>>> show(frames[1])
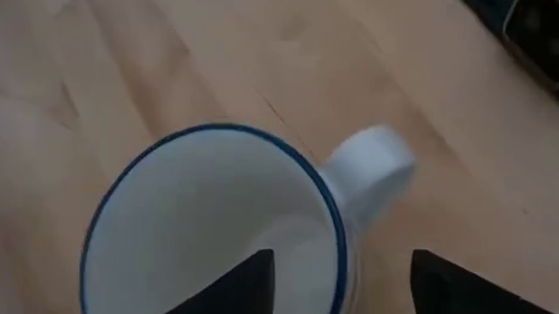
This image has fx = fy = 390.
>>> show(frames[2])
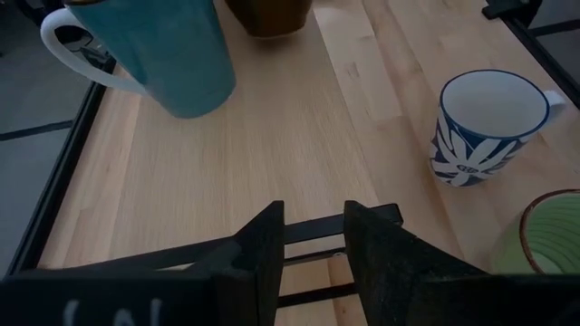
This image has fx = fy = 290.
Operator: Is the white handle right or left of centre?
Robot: left
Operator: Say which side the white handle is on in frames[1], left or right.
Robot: right
